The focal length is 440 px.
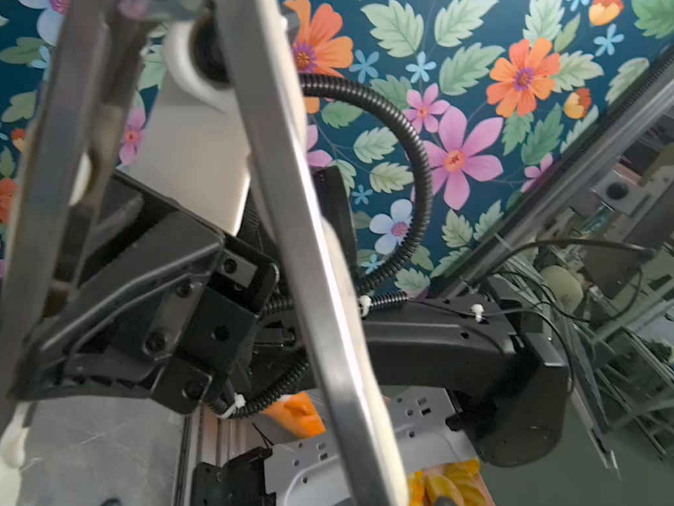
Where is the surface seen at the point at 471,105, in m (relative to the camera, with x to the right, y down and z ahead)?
(0.169, -0.176, 0.595)

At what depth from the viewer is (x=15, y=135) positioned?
516mm

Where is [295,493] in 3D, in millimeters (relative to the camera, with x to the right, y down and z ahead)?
(-40, 211, 400)

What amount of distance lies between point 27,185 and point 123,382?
9.0cm

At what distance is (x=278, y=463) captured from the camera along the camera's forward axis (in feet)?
1.40

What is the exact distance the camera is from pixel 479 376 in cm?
32.4

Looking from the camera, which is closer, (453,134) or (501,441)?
(501,441)

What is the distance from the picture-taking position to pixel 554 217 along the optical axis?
0.69 metres

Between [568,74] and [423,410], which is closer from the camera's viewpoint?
[423,410]

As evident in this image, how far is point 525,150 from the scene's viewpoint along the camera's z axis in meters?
0.65

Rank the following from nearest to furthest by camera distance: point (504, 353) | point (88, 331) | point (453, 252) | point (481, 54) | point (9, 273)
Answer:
point (9, 273), point (88, 331), point (504, 353), point (481, 54), point (453, 252)

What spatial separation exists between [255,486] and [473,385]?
0.24 m

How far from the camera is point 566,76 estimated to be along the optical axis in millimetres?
599

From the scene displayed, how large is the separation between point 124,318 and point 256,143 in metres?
0.09

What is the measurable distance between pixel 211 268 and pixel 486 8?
50.5 cm

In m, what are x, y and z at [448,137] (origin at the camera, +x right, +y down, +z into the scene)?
(0.144, -0.143, 0.613)

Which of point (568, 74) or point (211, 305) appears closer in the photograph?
point (211, 305)

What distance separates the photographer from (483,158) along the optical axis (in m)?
0.64

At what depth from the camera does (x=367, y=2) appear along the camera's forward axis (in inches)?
19.83

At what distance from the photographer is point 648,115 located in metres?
0.62

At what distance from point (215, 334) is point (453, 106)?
0.50 m

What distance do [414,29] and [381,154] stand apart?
0.516ft

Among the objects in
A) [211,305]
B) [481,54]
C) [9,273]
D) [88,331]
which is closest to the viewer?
[9,273]
